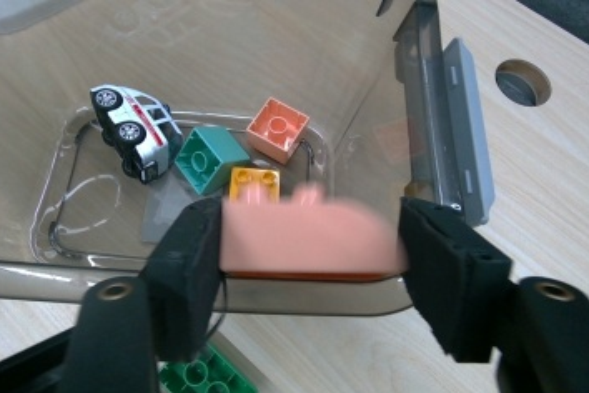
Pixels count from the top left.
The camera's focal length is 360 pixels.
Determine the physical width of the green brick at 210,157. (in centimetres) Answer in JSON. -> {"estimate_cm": 4.2}
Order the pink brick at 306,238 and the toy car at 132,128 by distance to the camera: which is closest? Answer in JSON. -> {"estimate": "pink brick"}
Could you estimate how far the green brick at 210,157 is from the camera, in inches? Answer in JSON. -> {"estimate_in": 9.2}
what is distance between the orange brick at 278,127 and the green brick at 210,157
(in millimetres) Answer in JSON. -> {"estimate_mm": 51}
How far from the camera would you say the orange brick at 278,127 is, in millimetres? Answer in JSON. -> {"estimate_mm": 247}
